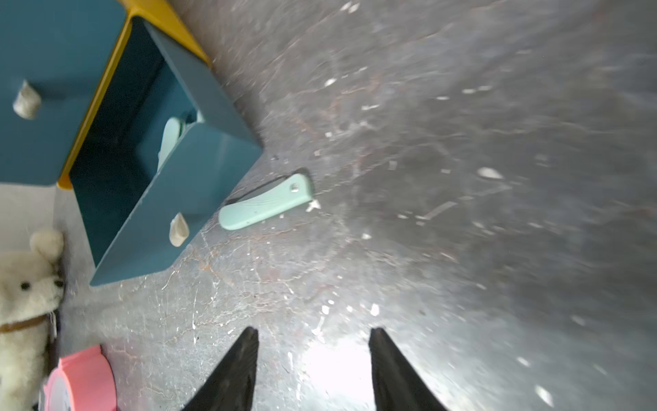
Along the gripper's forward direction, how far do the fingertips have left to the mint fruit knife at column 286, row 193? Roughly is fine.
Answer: 4 inches
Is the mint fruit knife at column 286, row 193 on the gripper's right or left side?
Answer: left
